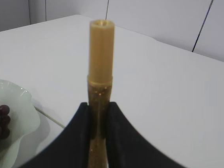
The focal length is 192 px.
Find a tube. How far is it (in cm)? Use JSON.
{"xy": [100, 59], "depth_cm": 9.5}
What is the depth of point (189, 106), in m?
0.430
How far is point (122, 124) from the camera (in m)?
0.090
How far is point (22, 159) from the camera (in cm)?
28.4
